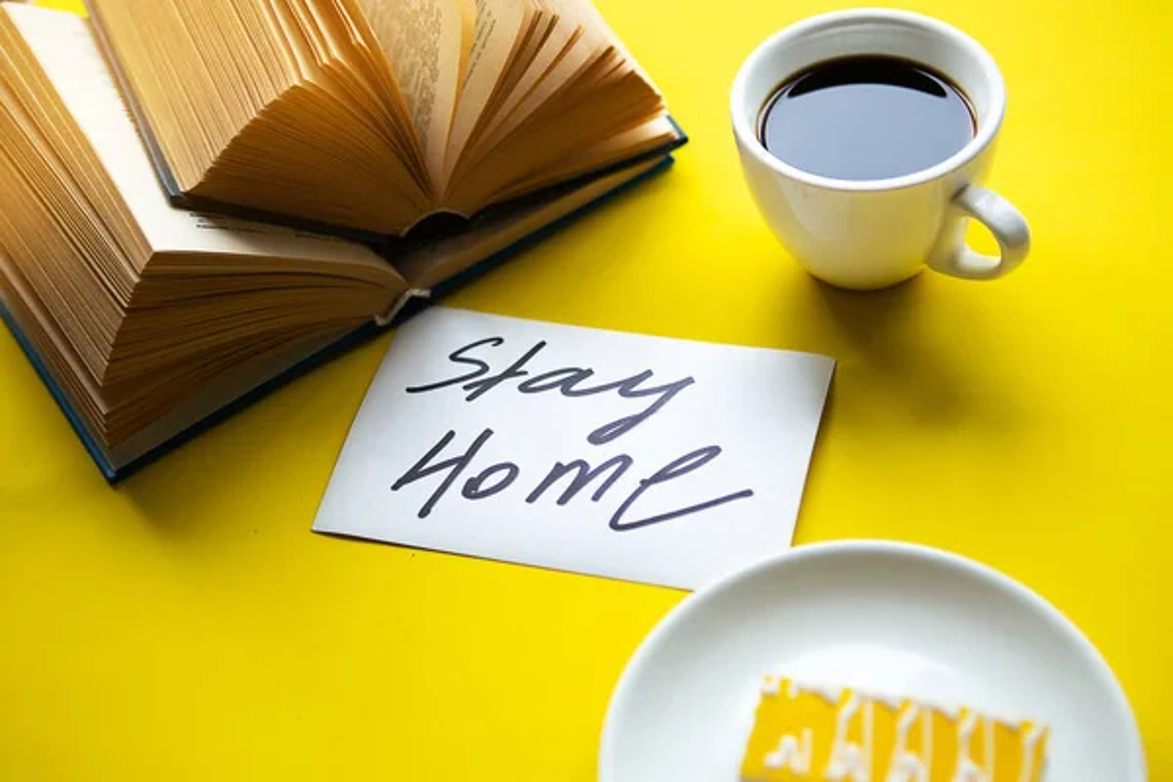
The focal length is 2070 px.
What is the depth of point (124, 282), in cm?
65.3
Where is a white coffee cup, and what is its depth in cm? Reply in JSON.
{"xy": [894, 204], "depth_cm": 62.8}
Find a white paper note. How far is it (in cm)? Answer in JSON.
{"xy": [579, 448], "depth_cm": 66.6}
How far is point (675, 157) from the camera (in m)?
0.738
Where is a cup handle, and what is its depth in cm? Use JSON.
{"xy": [998, 227], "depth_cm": 62.6}
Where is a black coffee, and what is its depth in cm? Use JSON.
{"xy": [867, 120], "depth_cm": 66.6}
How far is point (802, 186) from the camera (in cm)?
63.2
